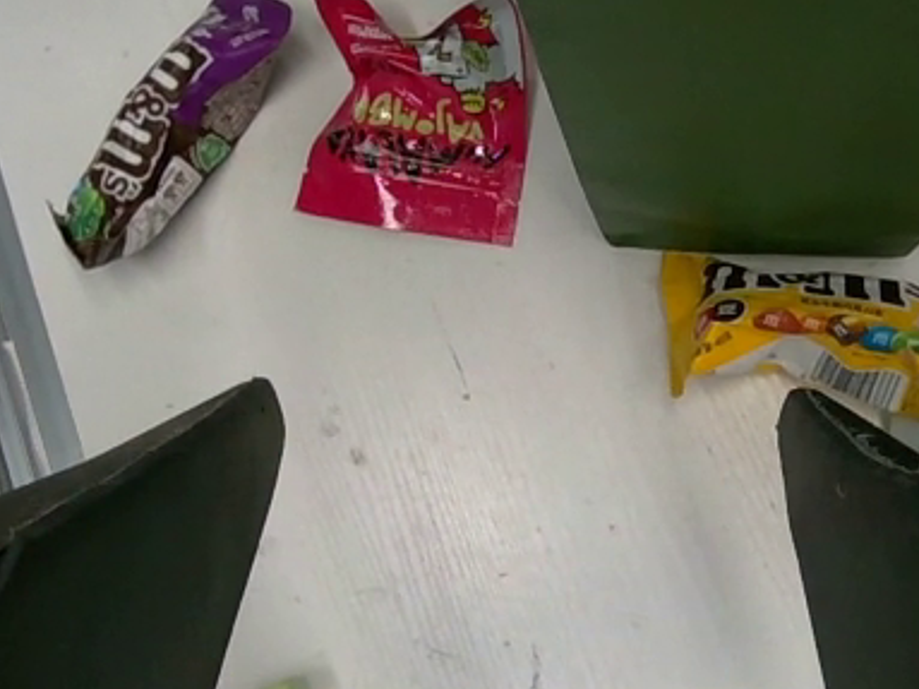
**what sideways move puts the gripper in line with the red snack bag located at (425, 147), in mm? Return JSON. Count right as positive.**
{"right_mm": -51}

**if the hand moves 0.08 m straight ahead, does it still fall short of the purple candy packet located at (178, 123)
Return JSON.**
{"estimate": true}

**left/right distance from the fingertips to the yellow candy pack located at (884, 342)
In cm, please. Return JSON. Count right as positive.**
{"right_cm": 10.6}

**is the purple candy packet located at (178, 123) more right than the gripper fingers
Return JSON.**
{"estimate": false}

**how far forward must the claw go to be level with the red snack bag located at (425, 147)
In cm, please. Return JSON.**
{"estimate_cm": 20.0}

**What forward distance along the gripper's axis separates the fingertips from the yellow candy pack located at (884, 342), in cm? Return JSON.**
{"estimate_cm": 9.8}

